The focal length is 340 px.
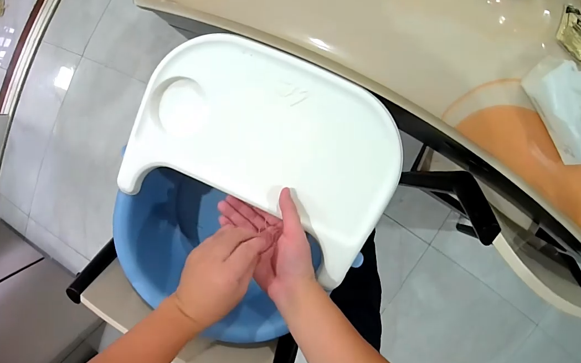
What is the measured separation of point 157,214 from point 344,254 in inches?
13.30

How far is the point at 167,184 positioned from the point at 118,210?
0.116 m

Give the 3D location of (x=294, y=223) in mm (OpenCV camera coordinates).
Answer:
(5, 51, 416)

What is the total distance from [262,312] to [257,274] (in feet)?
0.329

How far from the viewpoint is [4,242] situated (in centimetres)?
121.5

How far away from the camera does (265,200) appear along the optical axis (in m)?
0.444

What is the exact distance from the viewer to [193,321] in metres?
0.359

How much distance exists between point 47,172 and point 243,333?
1.224m

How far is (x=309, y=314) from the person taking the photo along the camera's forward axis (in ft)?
1.275

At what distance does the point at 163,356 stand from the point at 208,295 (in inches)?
3.63

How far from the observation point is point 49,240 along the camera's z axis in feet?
3.990

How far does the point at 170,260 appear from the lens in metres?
0.553

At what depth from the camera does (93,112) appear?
3.732 feet

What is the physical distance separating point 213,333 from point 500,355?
1.404m

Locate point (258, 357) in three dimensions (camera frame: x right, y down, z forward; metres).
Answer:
(-0.051, 0.299, 0.525)

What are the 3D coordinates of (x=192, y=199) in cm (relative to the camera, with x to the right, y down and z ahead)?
(-17.8, 3.1, 60.7)

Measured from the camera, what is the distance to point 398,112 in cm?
53.9

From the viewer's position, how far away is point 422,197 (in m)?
1.163
